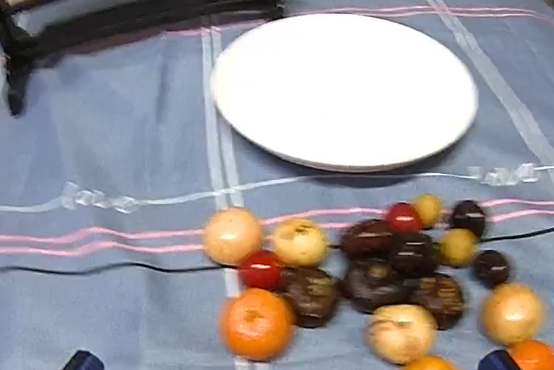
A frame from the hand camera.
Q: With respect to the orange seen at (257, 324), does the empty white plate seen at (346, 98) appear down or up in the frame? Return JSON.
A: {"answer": "up"}
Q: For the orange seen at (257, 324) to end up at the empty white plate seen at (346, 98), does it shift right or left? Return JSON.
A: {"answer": "right"}
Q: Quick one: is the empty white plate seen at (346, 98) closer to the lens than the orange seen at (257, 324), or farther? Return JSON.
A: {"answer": "farther"}
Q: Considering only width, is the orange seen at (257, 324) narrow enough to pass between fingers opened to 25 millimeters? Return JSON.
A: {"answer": false}
